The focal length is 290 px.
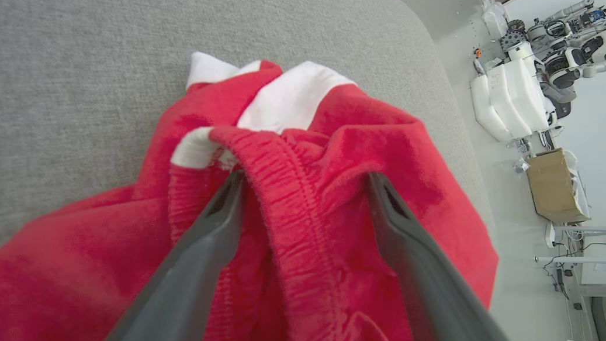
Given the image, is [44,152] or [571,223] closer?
[44,152]

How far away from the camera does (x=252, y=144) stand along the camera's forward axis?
0.088 metres

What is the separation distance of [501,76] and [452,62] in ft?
1.033

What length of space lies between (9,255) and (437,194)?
0.424 feet

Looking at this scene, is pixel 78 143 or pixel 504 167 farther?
pixel 504 167

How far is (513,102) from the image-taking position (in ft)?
4.897

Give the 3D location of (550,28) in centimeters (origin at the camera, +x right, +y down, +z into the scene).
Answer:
(224.5, -128.7, 250.0)

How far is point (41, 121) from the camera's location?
0.330 feet

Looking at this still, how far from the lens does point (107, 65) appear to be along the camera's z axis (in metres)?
0.121

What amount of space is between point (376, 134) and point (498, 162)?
6.581 feet

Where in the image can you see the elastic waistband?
(304, 245)

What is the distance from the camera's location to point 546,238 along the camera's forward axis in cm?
206.8

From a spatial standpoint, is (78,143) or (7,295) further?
(78,143)

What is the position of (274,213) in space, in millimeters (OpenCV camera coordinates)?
(-8, 13, 85)

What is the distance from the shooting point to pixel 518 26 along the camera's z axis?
2656 millimetres

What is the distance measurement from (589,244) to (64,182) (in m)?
3.529

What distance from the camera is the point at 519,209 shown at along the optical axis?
5.909ft

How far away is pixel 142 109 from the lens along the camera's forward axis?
12.6 cm
